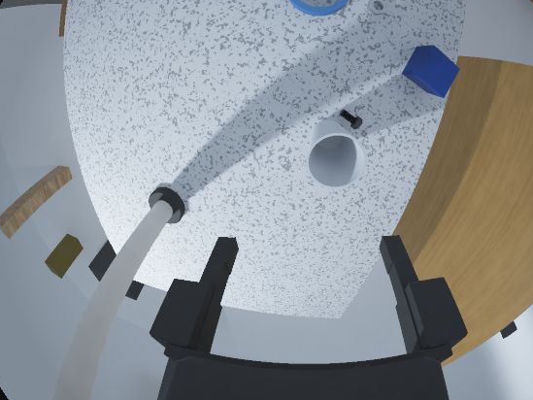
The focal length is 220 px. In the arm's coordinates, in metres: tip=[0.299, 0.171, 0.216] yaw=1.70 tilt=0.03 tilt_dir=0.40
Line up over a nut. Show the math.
Nut: pixel (380, 3)
Going straight down, the gripper lands at: (305, 126)
Offset right in the image ≈ 0.117 m
Offset up in the image ≈ 0.207 m
Image right, in the arm's axes = (cos(yaw), sin(yaw)) = (cos(1.70), sin(1.70)) = (-0.129, 0.992)
Image up, in the arm's axes = (-sin(yaw), cos(yaw)) = (-0.992, -0.129)
Move = offset right * image right + offset up * image up = 0.117 * (-0.129, 0.992) + 0.207 * (-0.992, -0.129) = (-0.220, 0.089) m
Target = tip + move = (0.299, 0.171) + (-0.220, 0.089) = (0.079, 0.260) m
Distance to move = sqrt((-0.220)^2 + 0.089^2) = 0.237 m
Lined up to begin with (within 0.02 m)? 0.237 >= 0.02, so no
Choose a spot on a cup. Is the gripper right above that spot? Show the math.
Cup: pixel (334, 156)
Going straight down, the gripper lands at: (305, 126)
Offset right in the image ≈ 0.043 m
Offset up in the image ≈ -0.040 m
Image right, in the arm's axes = (cos(yaw), sin(yaw)) = (cos(1.70), sin(1.70)) = (-0.129, 0.992)
Image up, in the arm's axes = (-sin(yaw), cos(yaw)) = (-0.992, -0.129)
Move = offset right * image right + offset up * image up = 0.043 * (-0.129, 0.992) + (-0.040) * (-0.992, -0.129) = (0.034, 0.048) m
Target = tip + move = (0.299, 0.171) + (0.034, 0.048) = (0.333, 0.219) m
Distance to move = sqrt(0.034^2 + 0.048^2) = 0.059 m
Lined up (within 0.02 m)? 0.059 >= 0.02, so no
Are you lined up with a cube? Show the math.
Cube: pixel (431, 70)
Going straight down, the gripper lands at: (305, 126)
Offset right in the image ≈ 0.177 m
Offset up in the image ≈ 0.106 m
Image right, in the arm's axes = (cos(yaw), sin(yaw)) = (cos(1.70), sin(1.70)) = (-0.129, 0.992)
Image up, in the arm's axes = (-sin(yaw), cos(yaw)) = (-0.992, -0.129)
Move = offset right * image right + offset up * image up = 0.177 * (-0.129, 0.992) + 0.106 * (-0.992, -0.129) = (-0.128, 0.162) m
Target = tip + move = (0.299, 0.171) + (-0.128, 0.162) = (0.171, 0.333) m
Distance to move = sqrt((-0.128)^2 + 0.162^2) = 0.206 m
Lined up (within 0.02 m)? 0.206 >= 0.02, so no
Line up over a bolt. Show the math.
Bolt: pixel (351, 119)
Going straight down, the gripper lands at: (305, 126)
Offset right in the image ≈ 0.072 m
Offset up in the image ≈ 0.015 m
Image right, in the arm's axes = (cos(yaw), sin(yaw)) = (cos(1.70), sin(1.70)) = (-0.129, 0.992)
Image up, in the arm's axes = (-sin(yaw), cos(yaw)) = (-0.992, -0.129)
Move = offset right * image right + offset up * image up = 0.072 * (-0.129, 0.992) + 0.015 * (-0.992, -0.129) = (-0.024, 0.069) m
Target = tip + move = (0.299, 0.171) + (-0.024, 0.069) = (0.275, 0.240) m
Distance to move = sqrt((-0.024)^2 + 0.069^2) = 0.073 m
Lined up to begin with (within 0.02 m)? 0.073 >= 0.02, so no
